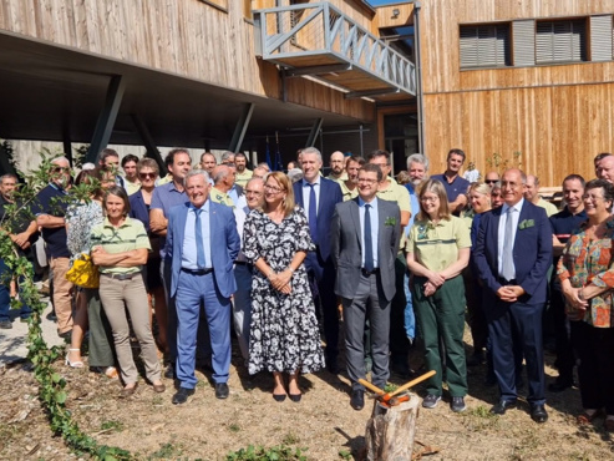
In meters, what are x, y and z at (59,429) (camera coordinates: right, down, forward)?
(-1.77, 1.42, 4.41)

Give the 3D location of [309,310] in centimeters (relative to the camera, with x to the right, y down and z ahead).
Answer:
(2, 66, 494)

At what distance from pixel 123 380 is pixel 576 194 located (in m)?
4.16

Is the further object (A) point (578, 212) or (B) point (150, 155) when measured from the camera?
(B) point (150, 155)

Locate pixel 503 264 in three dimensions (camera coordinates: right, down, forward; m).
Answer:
(1.49, 0.26, 4.50)

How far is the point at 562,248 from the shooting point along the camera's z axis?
16.9ft

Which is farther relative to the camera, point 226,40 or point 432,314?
point 226,40

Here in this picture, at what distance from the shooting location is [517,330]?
14.8ft

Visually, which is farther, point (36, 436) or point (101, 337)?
point (101, 337)

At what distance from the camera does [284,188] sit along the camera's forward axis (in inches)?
190

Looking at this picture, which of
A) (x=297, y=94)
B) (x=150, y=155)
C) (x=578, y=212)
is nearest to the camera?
(x=578, y=212)

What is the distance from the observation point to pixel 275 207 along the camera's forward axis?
4.88m

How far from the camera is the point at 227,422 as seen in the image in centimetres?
459

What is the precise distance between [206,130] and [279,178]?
47.7ft

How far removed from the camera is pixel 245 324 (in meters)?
5.43

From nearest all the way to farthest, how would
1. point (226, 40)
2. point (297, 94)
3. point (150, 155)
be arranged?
1. point (226, 40)
2. point (297, 94)
3. point (150, 155)

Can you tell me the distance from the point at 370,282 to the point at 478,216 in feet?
3.43

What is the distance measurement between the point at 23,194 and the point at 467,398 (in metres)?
3.87

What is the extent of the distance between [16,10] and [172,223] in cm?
336

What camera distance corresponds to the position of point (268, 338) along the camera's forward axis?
4.91 metres

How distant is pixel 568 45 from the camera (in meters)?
16.5

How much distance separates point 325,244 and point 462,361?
157 cm

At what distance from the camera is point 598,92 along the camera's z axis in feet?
53.0
